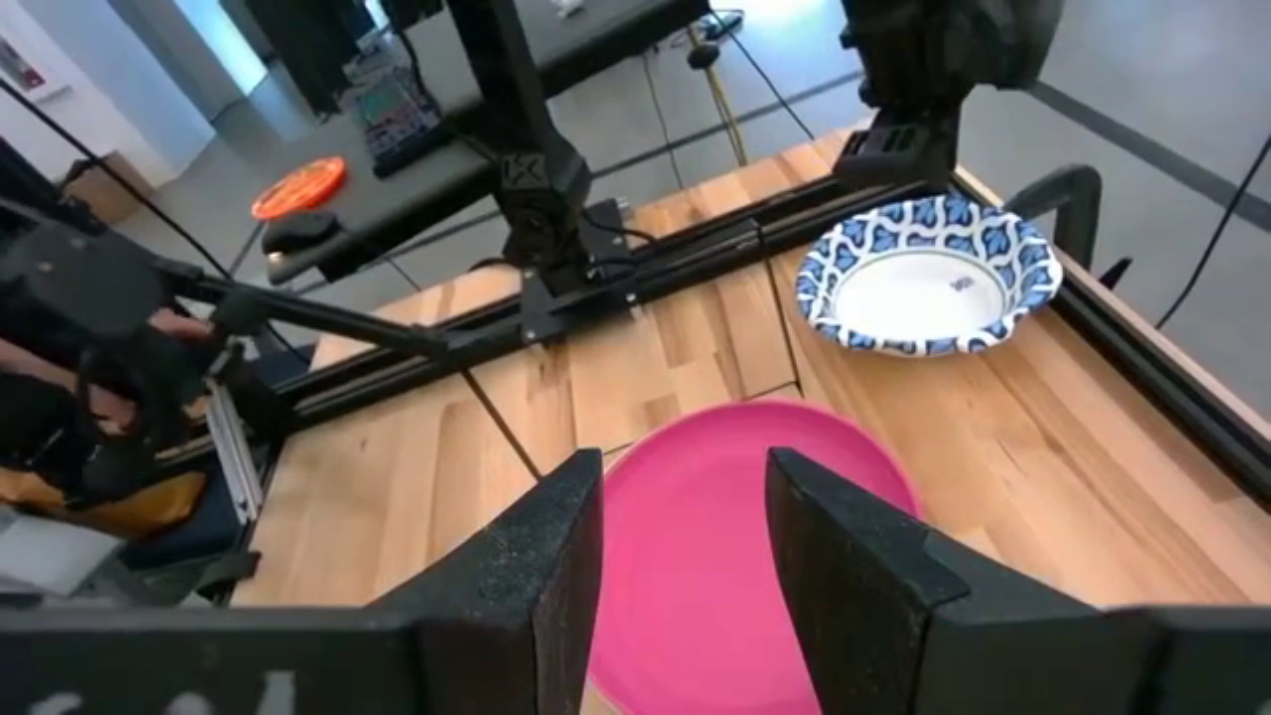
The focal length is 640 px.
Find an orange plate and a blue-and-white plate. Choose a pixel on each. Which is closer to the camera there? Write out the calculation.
Orange plate: at (306, 187), depth ≈ 99.6 cm
Blue-and-white plate: at (924, 277), depth ≈ 54.9 cm
Depths: 54.9 < 99.6
Answer: blue-and-white plate
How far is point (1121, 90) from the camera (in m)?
2.015
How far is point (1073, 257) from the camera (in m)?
0.565
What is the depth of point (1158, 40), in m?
2.126
